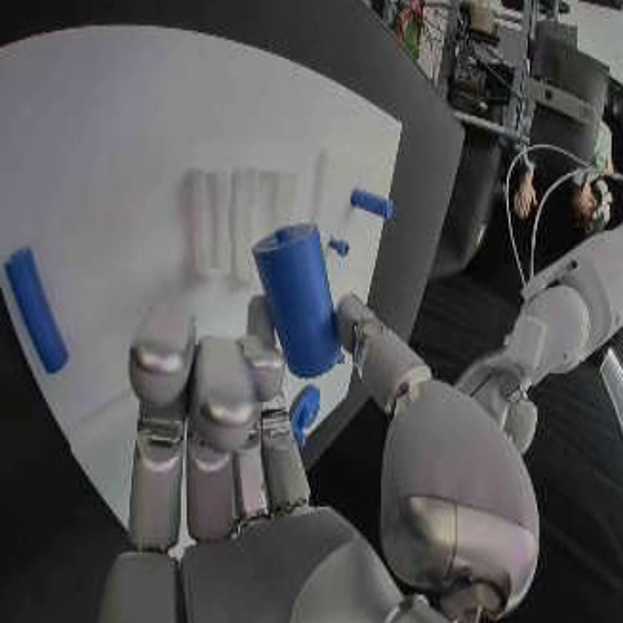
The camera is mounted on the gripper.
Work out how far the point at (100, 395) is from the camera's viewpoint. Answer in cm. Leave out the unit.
11.9

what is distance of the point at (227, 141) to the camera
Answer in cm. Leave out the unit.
13.7

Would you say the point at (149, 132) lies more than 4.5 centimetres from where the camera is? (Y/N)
Y.

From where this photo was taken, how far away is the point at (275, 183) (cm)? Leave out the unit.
17.6

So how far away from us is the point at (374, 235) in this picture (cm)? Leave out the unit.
32.8

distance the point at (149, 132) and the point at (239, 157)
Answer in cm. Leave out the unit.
5.6

